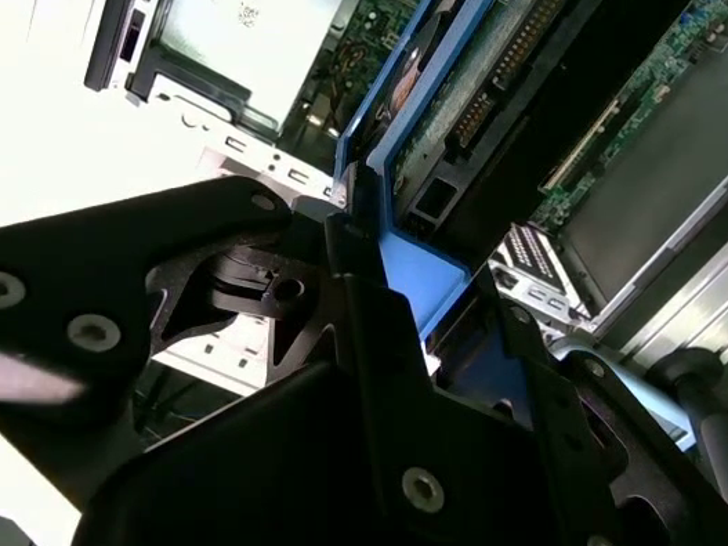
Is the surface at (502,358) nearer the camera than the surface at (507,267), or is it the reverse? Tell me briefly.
The nearer one is the surface at (502,358).
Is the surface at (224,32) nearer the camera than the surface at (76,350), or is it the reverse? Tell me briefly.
The nearer one is the surface at (76,350).
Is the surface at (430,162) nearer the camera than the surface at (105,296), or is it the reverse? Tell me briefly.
The nearer one is the surface at (105,296).
